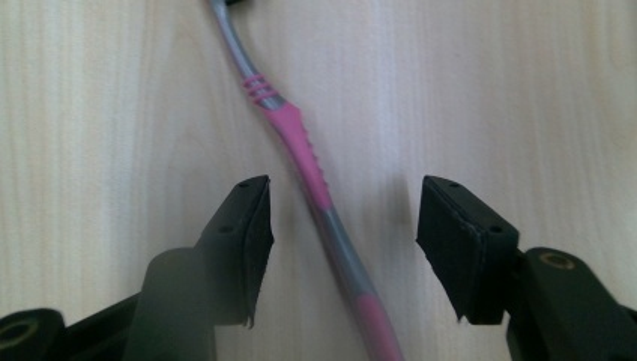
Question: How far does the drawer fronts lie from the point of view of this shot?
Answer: not in this picture

